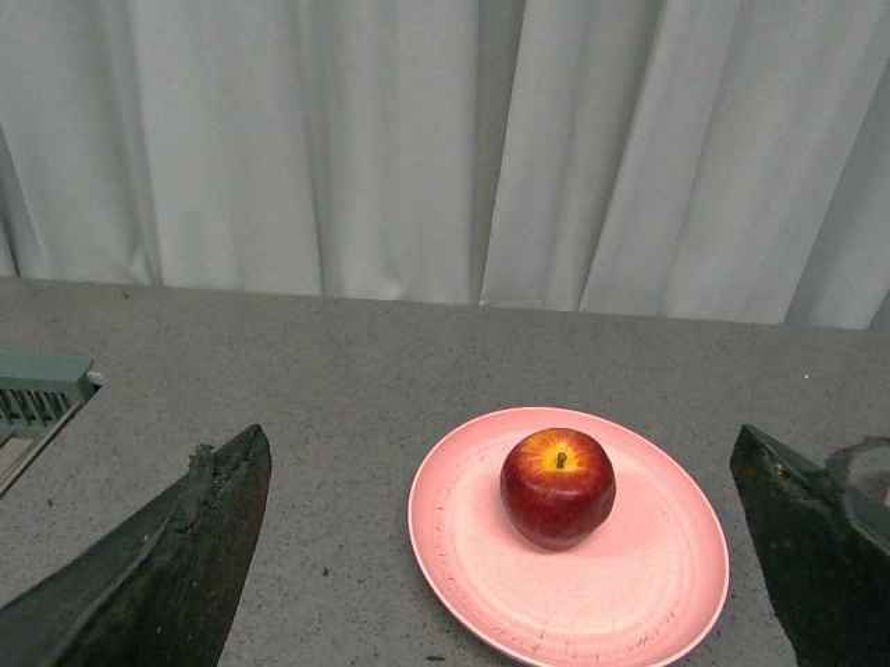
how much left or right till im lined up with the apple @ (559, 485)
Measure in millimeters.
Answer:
About 66 millimeters to the right.
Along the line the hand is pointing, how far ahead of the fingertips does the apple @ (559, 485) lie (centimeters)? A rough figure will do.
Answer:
Something like 19 centimeters.
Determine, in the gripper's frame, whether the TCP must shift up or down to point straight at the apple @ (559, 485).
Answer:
Go down.
